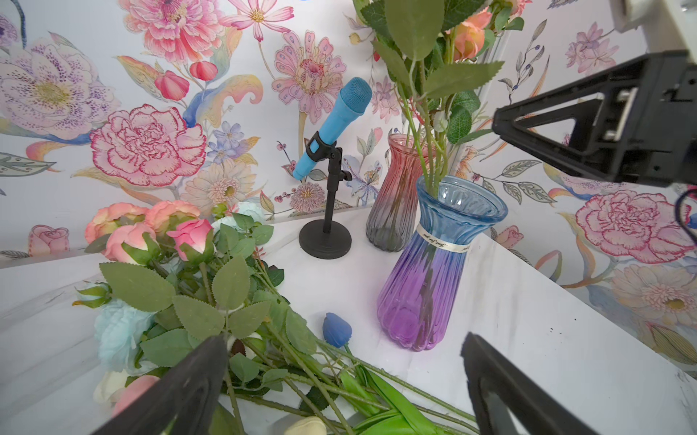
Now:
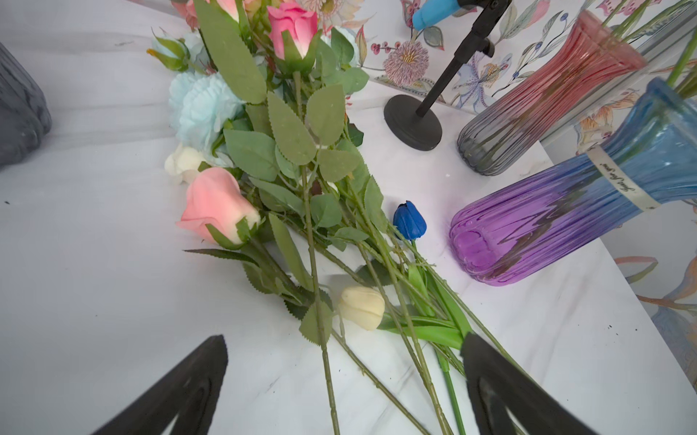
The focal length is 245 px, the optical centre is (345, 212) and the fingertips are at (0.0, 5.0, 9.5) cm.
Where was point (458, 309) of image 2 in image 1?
[396, 392]
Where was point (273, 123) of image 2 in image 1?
[181, 318]
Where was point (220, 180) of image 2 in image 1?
[142, 387]
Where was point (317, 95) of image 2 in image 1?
[220, 274]
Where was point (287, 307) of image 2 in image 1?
out of view
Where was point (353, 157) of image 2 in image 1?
[265, 304]
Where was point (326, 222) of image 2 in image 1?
[249, 376]
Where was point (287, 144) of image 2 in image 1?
[197, 327]
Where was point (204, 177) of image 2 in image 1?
[128, 391]
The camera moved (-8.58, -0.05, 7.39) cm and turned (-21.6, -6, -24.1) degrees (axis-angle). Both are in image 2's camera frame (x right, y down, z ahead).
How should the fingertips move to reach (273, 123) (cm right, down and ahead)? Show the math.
Match in image 1: (181, 318)
Lens distortion: small
Corrected for the turn = (181, 318) rotated by (21.6, 6, 24.1) degrees = (213, 157)
Disparity in x = 213 - 273 = -60 px
Pixels from centre = 213 - 345 = -132 px
Depth = (focal length * move right - pixels from centre * move ahead) / disparity = (245 * (-8.58) - (-132) * 7.39) / (-60) = (-2102.1 - (-975.48)) / (-60) = -1126.62 / (-60) = 18.8 cm
Right of the camera: about -5.5 cm
Down from the camera: about -6.4 cm
Offset = (right, down, depth) - fingertips = (-5.5, -6.4, 18.8) - (0.0, 5.0, 9.5) = (-5.5, -11.4, 9.3) cm
Would closing now pinch that exact spot? no
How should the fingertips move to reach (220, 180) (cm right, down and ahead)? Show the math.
Match in image 1: (142, 387)
Lens distortion: small
Corrected for the turn = (142, 387) rotated by (21.6, 6, 24.1) degrees = (174, 196)
Disparity in x = 174 - 220 = -46 px
Pixels from centre = 174 - 345 = -171 px
Depth = (focal length * move right - pixels from centre * move ahead) / disparity = (245 * (-8.58) - (-171) * 7.39) / (-46) = (-2102.1 - (-1263.69)) / (-46) = -838.41 / (-46) = 18.2 cm
Right of the camera: about -9.2 cm
Down from the camera: about -2.2 cm
Offset = (right, down, depth) - fingertips = (-9.2, -2.2, 18.2) - (0.0, 5.0, 9.5) = (-9.2, -7.2, 8.7) cm
Would closing now pinch that exact spot? no
